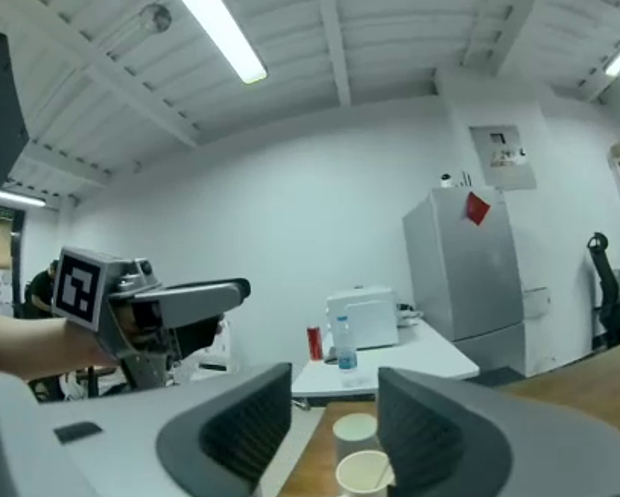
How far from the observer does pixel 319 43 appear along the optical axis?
1.535 meters

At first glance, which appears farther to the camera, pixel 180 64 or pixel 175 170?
pixel 175 170

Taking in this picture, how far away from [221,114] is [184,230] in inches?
52.35

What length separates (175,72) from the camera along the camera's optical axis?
5.291 feet

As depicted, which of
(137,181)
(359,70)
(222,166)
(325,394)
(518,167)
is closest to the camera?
(325,394)

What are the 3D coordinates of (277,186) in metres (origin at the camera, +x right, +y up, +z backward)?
(-0.318, 0.595, -2.161)

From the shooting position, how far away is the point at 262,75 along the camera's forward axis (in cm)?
141.2

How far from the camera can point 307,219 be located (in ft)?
6.728

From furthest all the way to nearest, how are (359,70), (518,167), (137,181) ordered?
1. (137,181)
2. (359,70)
3. (518,167)

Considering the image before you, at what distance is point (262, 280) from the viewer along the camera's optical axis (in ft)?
6.903

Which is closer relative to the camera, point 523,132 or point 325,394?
point 325,394

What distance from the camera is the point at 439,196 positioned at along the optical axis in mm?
1224

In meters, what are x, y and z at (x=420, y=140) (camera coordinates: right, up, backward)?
(1.008, 1.015, -1.869)

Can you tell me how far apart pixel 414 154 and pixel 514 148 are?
0.948 m

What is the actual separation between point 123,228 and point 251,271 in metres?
2.103

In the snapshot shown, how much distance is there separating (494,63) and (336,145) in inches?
74.33

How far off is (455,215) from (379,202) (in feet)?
2.546

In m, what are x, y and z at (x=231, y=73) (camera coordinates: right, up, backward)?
(-0.747, 1.581, -1.768)

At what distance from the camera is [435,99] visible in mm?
1882

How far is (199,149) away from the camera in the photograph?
8.133ft

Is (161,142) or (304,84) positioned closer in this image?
(304,84)

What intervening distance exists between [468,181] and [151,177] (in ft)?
11.660

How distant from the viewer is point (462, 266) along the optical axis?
1162 mm
